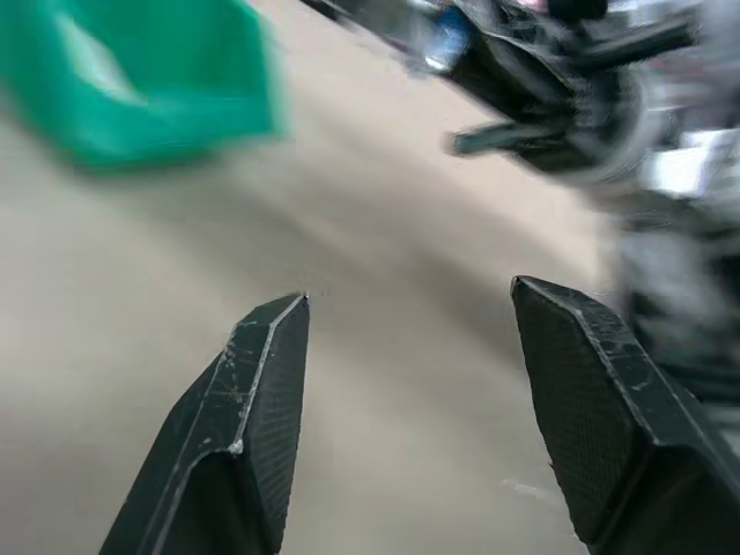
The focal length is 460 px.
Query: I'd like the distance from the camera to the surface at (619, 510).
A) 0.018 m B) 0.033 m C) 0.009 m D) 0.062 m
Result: D)
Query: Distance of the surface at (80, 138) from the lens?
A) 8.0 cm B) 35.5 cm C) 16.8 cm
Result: C)
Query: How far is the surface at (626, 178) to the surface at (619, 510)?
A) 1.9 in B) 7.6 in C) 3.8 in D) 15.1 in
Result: B)
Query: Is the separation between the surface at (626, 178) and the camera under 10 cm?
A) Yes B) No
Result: B)
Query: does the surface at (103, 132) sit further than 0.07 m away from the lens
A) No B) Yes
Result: B)
